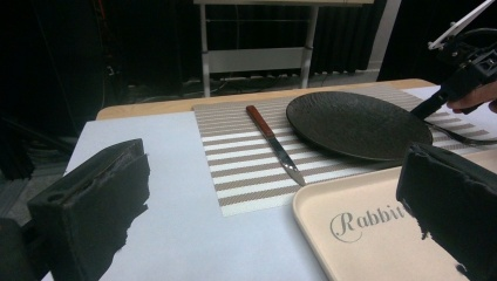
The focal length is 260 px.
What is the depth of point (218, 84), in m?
2.164
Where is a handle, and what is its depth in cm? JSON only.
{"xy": [252, 111], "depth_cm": 42.5}
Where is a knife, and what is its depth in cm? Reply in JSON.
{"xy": [287, 163], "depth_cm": 32.0}
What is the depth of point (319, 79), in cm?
246.9
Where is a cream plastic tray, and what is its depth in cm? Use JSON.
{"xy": [359, 228], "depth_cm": 24.0}
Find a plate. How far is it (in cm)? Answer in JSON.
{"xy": [351, 123], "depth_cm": 40.4}
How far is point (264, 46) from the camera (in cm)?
210.1
